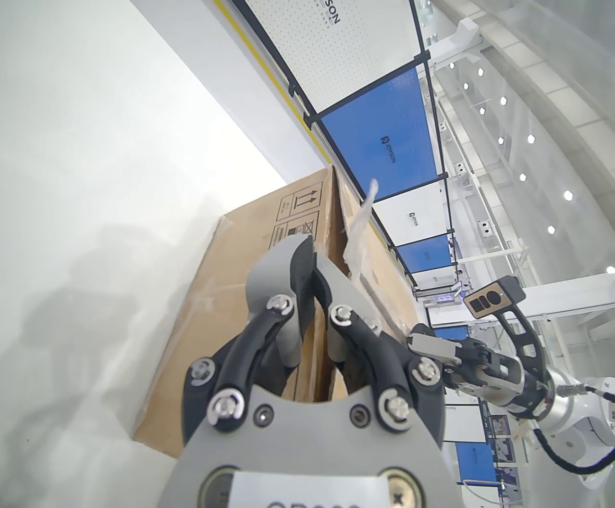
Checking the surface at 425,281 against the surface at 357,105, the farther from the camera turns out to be the surface at 425,281.
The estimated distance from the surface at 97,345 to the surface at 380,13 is 7.8 ft.
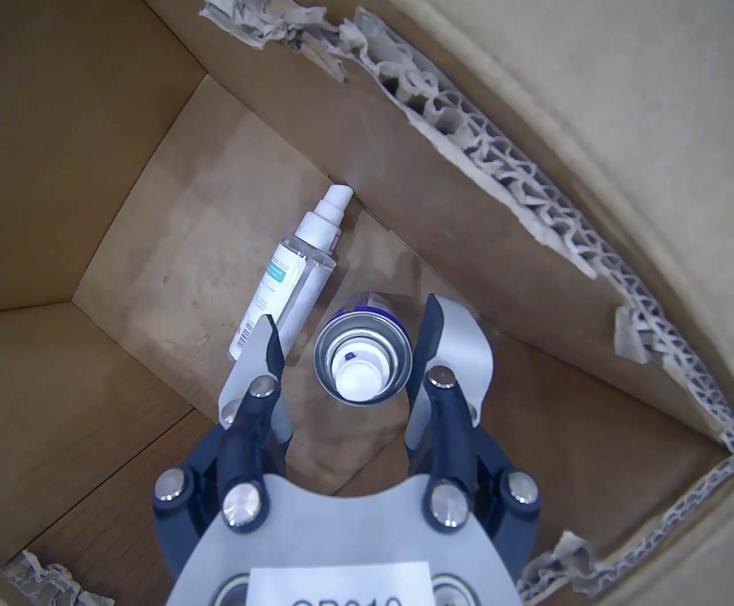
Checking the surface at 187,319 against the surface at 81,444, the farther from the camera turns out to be the surface at 187,319.
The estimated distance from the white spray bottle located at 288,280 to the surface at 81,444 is 0.5 ft.
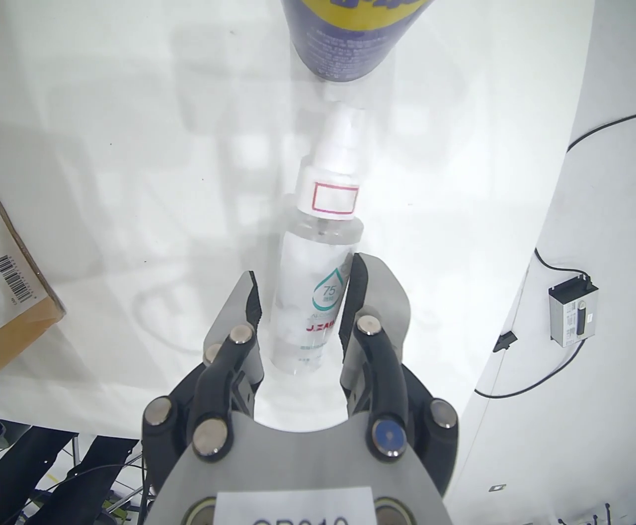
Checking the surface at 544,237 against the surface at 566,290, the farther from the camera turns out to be the surface at 566,290.
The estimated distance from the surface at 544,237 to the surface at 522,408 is 3.3 ft.
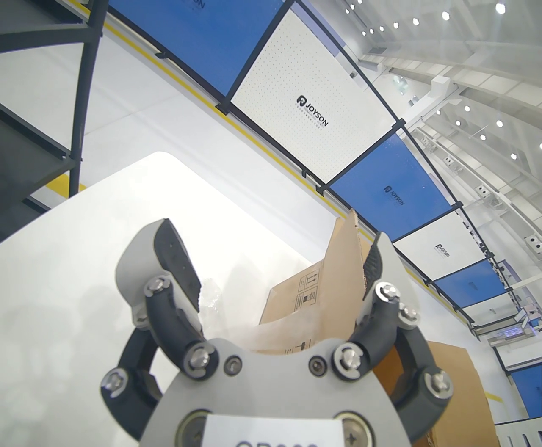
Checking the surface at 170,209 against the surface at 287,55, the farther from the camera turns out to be the surface at 287,55.
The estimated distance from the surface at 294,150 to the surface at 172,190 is 7.0 ft.
